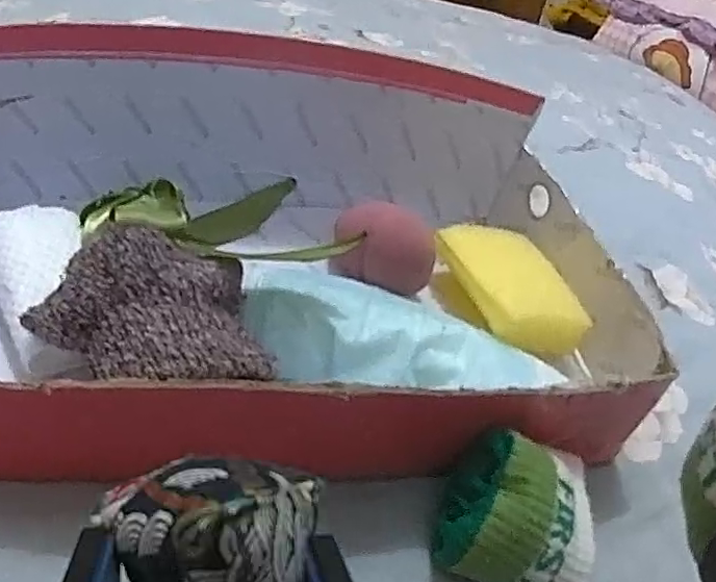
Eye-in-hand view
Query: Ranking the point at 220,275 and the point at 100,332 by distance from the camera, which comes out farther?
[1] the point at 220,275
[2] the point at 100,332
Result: [1]
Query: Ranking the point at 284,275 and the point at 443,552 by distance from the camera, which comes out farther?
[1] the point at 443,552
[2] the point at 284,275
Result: [2]
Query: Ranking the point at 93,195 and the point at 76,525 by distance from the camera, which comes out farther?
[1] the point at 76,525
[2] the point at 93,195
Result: [2]
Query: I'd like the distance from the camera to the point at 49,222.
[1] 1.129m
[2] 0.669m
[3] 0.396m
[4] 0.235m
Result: [4]
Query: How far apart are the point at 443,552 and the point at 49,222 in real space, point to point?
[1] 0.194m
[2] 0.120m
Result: [1]
